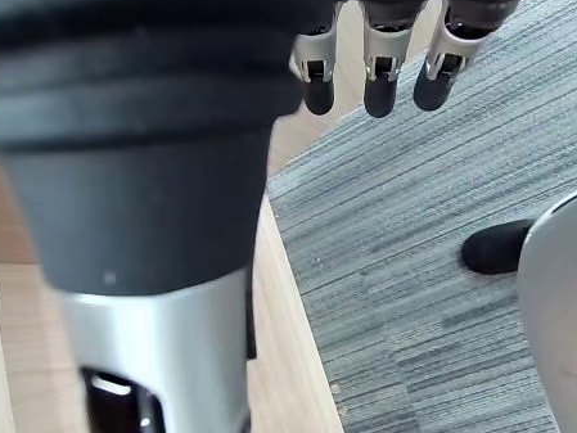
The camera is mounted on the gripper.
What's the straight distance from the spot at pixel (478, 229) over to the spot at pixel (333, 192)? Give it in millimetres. ~233 millimetres
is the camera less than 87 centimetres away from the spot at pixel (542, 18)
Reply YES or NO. YES
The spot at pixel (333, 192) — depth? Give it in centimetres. ~64.0 centimetres
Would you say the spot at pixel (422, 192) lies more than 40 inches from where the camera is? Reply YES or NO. NO
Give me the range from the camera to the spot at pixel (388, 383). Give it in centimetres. ~56.7 centimetres
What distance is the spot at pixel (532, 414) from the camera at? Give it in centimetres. ~47.6 centimetres
